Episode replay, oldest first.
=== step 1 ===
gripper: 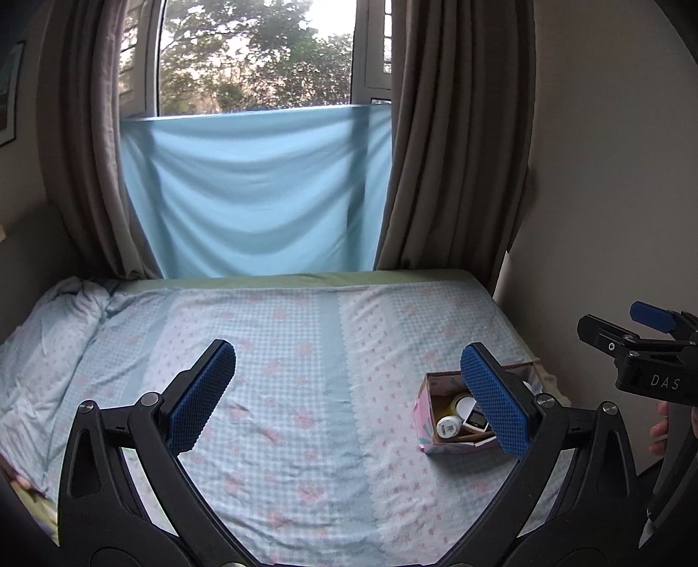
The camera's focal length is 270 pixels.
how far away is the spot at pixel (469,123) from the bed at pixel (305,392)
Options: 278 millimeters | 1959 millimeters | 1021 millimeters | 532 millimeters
1021 millimeters

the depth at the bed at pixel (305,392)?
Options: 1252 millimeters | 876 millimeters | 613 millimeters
613 millimeters

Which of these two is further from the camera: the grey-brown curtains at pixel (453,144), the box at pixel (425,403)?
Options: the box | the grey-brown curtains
the grey-brown curtains

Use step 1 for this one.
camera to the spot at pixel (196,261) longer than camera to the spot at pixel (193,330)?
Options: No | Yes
Yes

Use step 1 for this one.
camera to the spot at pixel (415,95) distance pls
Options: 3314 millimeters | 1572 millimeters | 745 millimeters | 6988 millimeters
745 millimeters

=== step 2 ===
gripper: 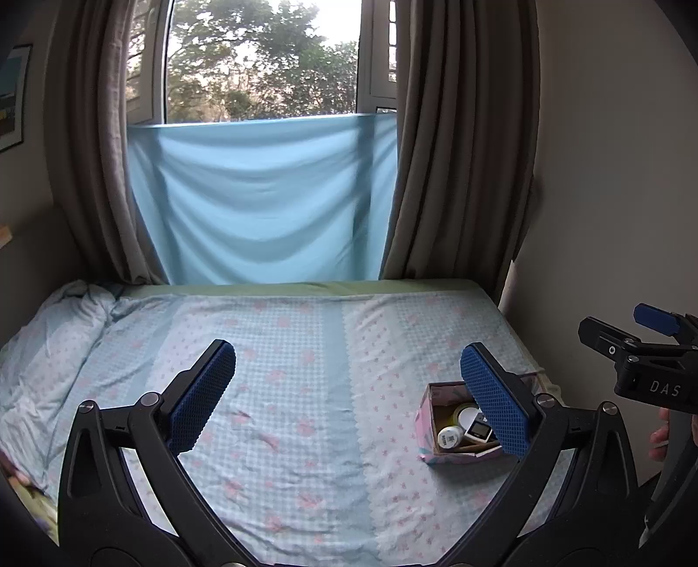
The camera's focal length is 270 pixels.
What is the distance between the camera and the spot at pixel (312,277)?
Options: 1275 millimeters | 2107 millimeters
1275 millimeters

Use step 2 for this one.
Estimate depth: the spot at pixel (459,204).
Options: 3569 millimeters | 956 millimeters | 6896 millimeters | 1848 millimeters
956 millimeters

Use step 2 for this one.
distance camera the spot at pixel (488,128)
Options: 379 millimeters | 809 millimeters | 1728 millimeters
809 millimeters

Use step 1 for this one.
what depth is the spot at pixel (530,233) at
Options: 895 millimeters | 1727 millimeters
895 millimeters

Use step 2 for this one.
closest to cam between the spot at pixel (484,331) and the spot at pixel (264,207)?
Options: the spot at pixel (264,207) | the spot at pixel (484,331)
the spot at pixel (484,331)

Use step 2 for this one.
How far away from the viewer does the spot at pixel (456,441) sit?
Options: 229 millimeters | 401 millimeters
401 millimeters

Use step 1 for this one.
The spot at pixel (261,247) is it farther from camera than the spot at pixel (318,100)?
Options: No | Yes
Yes

